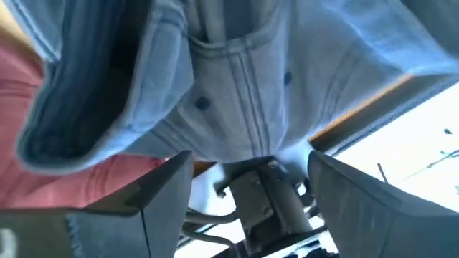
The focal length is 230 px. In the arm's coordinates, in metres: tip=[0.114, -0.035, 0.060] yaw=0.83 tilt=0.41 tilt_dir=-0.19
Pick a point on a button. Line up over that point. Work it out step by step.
Button: pixel (203, 102)
Where the gripper would land: (226, 101)
Gap right in the picture ≈ -0.016 m
Gap up in the picture ≈ 0.001 m
Picture right, in the arm's axes = (cos(yaw), sin(yaw)) = (cos(0.83), sin(0.83)) = (0.675, 0.738)
Picture up, in the arm's axes = (-sin(yaw), cos(yaw)) = (-0.738, 0.675)
Move = gap right * picture right + gap up * picture up = -0.016 * (0.675, 0.738) + 0.001 * (-0.738, 0.675) = (-0.012, -0.011) m
New position = tip + move = (0.114, -0.035) + (-0.012, -0.011) = (0.102, -0.046) m
Length of the move = sqrt((-0.012)^2 + (-0.011)^2) = 0.016 m
Lined up before moving (within 0.02 m)? 0.016 < 0.02, so yes
